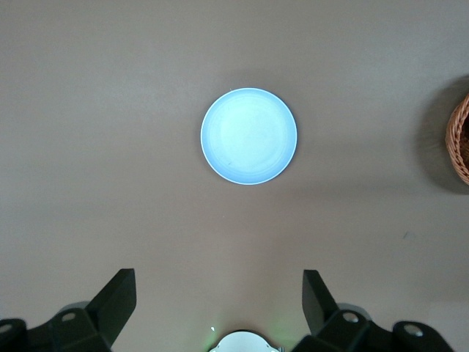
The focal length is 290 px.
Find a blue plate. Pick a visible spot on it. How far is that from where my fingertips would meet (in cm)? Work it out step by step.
Where the fingertips would meet: at (218, 286), depth ≈ 16.4 cm
Blue plate: at (249, 135), depth ≈ 60.4 cm
Ahead = object depth - fingertip depth = 60.4 - 16.4 = 44.0 cm
Right of the fingertips ≈ 3.7 cm
Down from the fingertips ≈ -15.5 cm
Total distance = √(ahead² + right² + down²) = √(44.0² + 3.7² + (-15.5)²) = 46.8 cm
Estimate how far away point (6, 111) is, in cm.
63.2
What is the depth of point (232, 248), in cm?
67.0
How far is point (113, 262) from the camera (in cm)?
70.0
